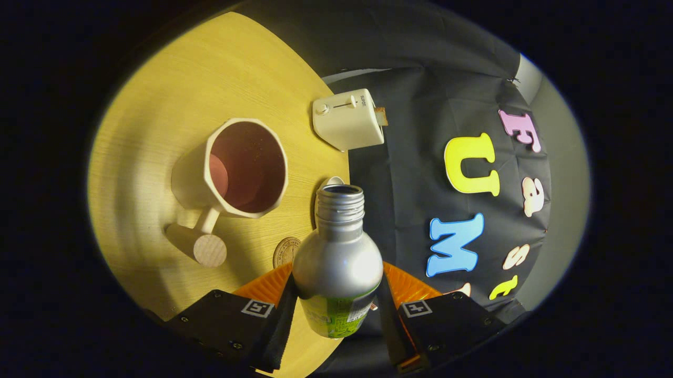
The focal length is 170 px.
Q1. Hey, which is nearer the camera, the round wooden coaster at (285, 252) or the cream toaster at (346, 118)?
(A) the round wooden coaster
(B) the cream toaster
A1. A

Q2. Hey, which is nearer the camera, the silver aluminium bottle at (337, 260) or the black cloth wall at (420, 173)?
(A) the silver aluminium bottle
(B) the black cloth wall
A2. A

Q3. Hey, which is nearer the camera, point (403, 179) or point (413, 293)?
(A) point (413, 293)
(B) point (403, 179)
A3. A

